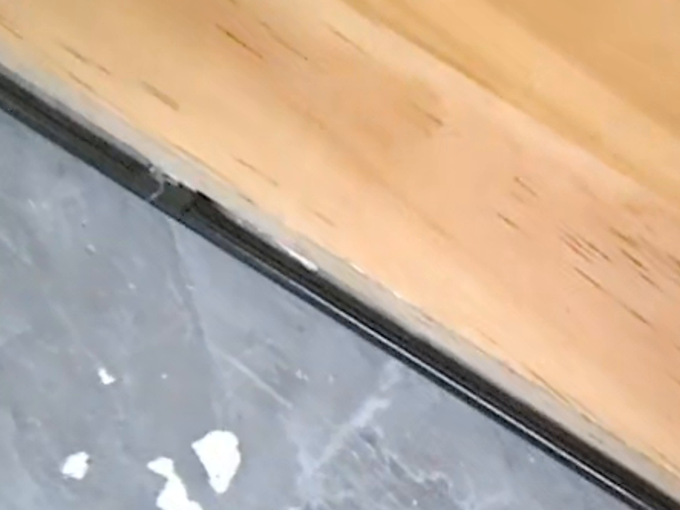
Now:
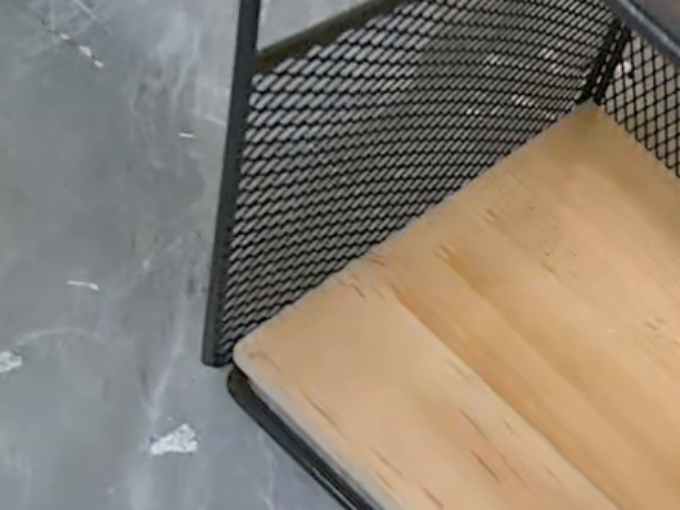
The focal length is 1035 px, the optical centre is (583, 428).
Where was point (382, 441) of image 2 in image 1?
[83, 35]
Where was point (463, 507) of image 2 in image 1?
[213, 101]
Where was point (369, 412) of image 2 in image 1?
[62, 0]
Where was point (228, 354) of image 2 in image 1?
out of view
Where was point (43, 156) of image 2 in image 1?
out of view
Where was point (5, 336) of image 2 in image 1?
out of view
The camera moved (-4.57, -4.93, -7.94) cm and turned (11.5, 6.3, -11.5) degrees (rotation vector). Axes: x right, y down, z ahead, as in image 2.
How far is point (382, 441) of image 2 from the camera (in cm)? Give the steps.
In image 1: (83, 35)
Lens distortion: small, but non-square pixels can throw off triangulation
Estimated depth ≈ 26.0 cm
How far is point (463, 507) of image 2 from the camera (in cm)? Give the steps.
In image 1: (213, 101)
Lens distortion: small, but non-square pixels can throw off triangulation
Estimated depth ≈ 25.8 cm
